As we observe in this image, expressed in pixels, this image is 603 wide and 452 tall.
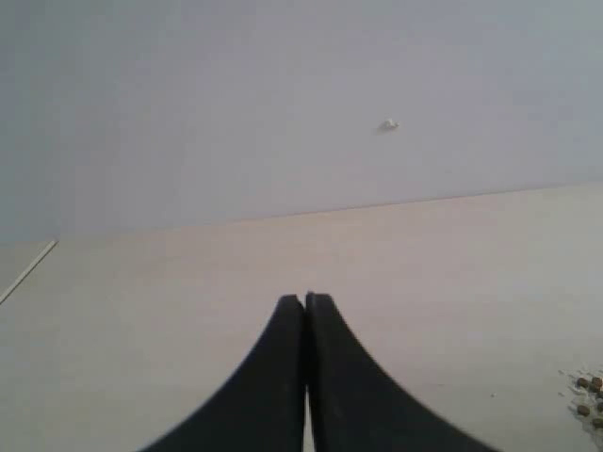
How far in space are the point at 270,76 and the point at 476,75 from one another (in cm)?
26.3

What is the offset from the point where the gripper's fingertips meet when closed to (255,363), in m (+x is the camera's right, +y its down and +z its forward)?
(-0.010, -0.003, -0.036)

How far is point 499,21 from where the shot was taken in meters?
0.566

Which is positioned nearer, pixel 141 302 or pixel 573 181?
pixel 141 302

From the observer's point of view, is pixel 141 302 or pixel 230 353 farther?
pixel 141 302

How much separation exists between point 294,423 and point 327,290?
1.466ft

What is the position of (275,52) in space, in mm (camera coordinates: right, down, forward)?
(-30, -188, 572)

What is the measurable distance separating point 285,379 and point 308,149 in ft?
1.870

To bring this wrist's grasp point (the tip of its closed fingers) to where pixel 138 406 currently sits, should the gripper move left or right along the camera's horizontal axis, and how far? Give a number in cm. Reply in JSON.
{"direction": "left", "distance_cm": 13.4}

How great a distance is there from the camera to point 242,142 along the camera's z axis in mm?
629

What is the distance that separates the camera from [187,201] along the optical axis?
671 mm

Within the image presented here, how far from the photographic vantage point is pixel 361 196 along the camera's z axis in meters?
0.678

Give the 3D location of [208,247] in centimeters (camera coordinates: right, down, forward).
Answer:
(-12.4, 5.8, 63.1)

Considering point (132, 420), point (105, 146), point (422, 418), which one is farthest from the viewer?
point (105, 146)

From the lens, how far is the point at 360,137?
63.3cm

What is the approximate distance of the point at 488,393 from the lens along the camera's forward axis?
361 millimetres

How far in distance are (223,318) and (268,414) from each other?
1.410ft

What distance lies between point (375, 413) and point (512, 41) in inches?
24.26

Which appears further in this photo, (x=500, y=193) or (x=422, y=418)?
(x=500, y=193)

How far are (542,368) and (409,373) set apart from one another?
4.15 inches

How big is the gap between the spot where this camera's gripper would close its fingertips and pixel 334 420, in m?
0.054

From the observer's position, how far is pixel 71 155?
62.9 centimetres

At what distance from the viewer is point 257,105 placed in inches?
23.80

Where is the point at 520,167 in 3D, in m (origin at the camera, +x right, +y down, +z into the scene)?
(0.314, -0.054, 0.665)

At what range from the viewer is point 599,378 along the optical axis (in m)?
0.364

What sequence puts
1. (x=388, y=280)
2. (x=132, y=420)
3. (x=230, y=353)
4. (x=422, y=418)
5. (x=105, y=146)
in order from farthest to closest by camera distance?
1. (x=105, y=146)
2. (x=388, y=280)
3. (x=230, y=353)
4. (x=132, y=420)
5. (x=422, y=418)

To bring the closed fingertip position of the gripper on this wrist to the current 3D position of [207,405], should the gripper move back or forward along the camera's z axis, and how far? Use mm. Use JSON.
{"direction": "back", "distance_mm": 48}
